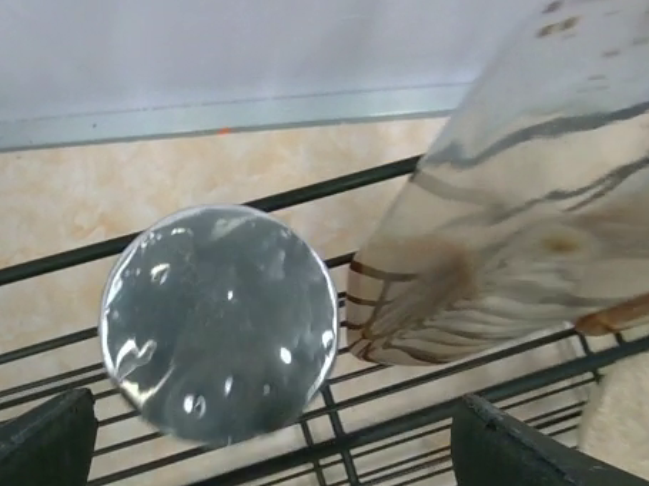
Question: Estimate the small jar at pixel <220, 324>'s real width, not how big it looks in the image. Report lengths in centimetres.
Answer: approximately 6 cm

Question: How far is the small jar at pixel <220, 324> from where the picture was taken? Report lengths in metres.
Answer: approximately 0.14 m

